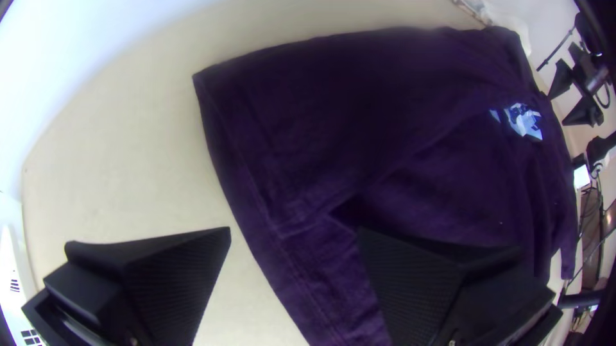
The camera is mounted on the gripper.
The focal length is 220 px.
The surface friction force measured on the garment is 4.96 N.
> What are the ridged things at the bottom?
Black gripper fingers
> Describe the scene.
A dark purple garment lies partly folded on a pale, light-coloured surface, seen through a wide-angle lens. Two black ridged gripper fingers reach in from the bottom of the view. More dark equipment and cables are visible along the right edge.
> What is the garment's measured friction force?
The garment's measured friction force is 4.96 N.
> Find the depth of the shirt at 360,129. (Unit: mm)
134 millimeters
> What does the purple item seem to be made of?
It seems to be made of soft woven or knitted fabric.
